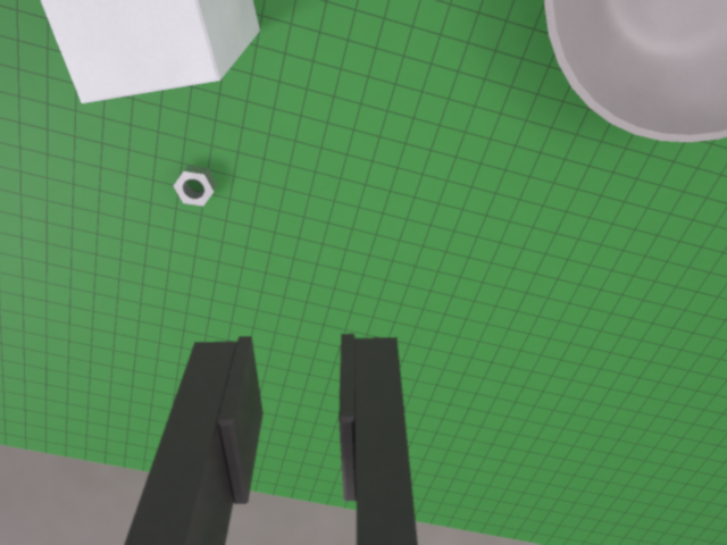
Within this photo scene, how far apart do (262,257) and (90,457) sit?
19.3 centimetres

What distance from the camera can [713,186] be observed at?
293 mm

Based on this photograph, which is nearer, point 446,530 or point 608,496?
point 608,496

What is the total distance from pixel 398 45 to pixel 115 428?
0.282 m

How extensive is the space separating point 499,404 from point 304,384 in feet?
0.381

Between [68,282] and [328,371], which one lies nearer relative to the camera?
[68,282]

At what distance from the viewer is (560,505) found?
1.358 ft

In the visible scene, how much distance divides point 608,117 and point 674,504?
0.295m

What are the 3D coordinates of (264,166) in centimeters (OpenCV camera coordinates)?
(-4.7, -5.0, 28.8)

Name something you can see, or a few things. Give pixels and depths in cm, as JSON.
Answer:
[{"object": "nut", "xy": [189, 192], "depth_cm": 29.1}]

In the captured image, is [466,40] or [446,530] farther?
[446,530]

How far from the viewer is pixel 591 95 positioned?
0.242 metres

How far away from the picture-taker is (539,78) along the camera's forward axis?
0.876 ft

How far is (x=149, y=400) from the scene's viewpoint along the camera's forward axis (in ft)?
1.200

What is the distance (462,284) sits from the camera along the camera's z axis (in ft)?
1.057

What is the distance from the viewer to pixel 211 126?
0.278 m

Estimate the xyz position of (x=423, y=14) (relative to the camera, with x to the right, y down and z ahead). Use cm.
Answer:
(2.5, -10.7, 25.3)

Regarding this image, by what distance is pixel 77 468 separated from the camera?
24.06 inches
